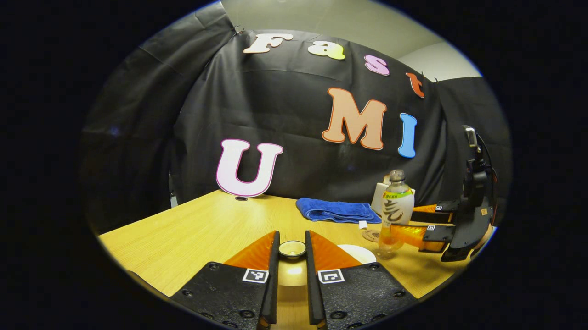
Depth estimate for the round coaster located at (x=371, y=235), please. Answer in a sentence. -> The distance between the camera and the round coaster located at (x=371, y=235) comes out to 0.388 meters.
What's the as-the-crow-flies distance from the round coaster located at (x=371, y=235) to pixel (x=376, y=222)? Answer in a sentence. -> The actual distance between the round coaster located at (x=371, y=235) and pixel (x=376, y=222) is close to 0.157 meters.
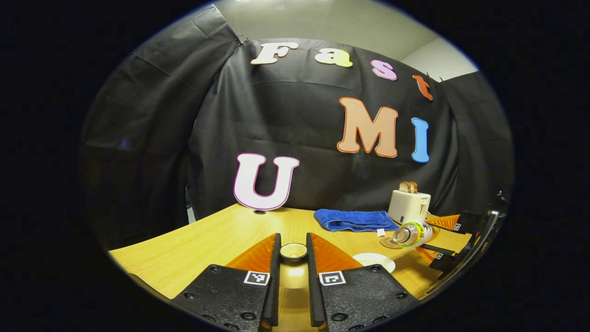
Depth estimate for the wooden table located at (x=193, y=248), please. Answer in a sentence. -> The distance between the camera and the wooden table located at (x=193, y=248) comes out to 0.226 meters.
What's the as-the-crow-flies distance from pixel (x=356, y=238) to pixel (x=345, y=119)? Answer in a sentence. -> The actual distance between pixel (x=356, y=238) and pixel (x=345, y=119) is close to 0.622 meters.
